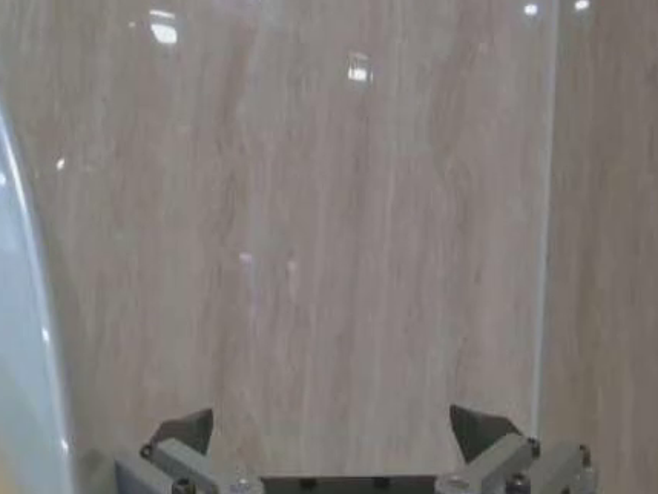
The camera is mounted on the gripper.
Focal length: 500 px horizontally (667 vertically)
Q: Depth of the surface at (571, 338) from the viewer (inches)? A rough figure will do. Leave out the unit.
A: 17
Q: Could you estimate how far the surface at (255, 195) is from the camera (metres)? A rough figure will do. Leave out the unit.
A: 0.42
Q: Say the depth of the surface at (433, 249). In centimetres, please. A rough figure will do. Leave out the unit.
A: 45
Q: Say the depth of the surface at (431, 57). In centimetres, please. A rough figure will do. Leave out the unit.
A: 46
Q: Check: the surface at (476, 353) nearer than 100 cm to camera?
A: yes
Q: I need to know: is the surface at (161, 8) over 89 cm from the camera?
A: no
